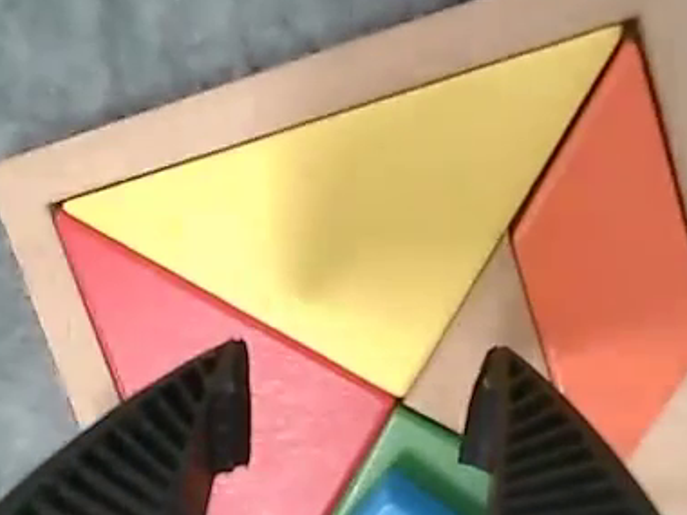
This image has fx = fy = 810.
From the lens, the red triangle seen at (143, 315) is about 5.7 inches away.
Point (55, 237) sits 5.7 inches from the camera.
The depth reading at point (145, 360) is 5.8 inches.
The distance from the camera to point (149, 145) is 5.4 inches.
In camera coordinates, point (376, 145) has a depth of 5.1 inches.
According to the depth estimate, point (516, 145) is 5.0 inches from the camera.
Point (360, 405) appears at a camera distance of 5.5 inches.
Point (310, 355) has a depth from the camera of 5.5 inches.
